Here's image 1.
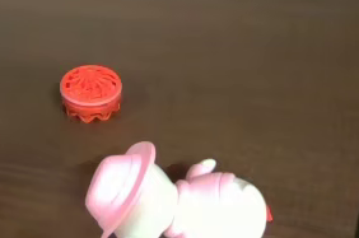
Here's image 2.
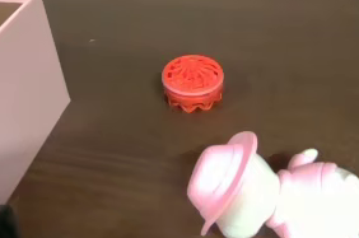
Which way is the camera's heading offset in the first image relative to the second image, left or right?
right
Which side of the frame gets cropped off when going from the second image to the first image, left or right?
left
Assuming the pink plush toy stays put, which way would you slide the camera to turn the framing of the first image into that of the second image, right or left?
left
